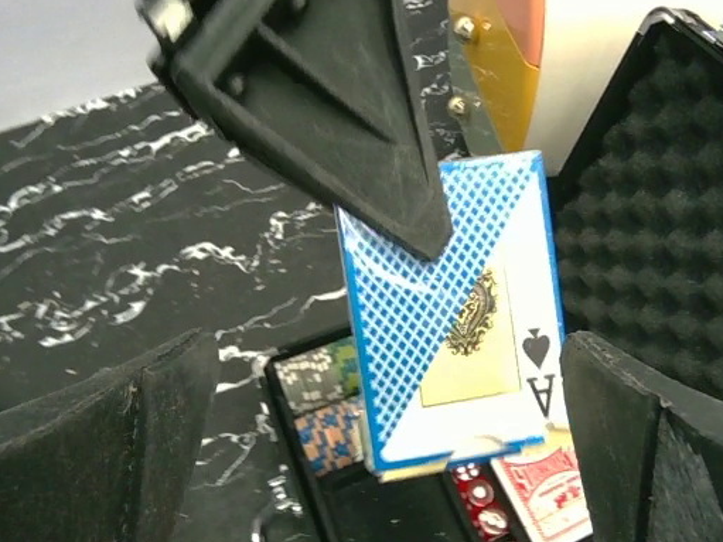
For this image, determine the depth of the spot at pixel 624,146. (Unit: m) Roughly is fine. About 0.37 meters.
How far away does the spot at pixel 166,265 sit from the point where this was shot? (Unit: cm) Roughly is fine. About 53 centimeters.
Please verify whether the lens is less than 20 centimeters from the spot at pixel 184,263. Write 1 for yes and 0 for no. 0
